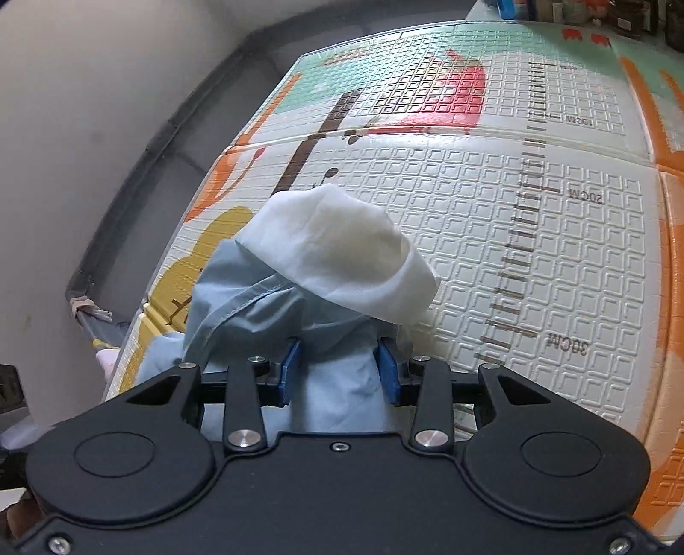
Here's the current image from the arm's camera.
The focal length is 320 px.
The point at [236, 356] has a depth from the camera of 14.0 cm.
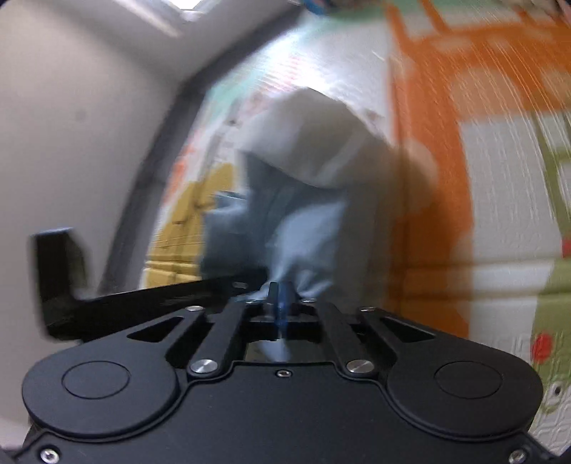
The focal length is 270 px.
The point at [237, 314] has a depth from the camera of 8.5 cm.
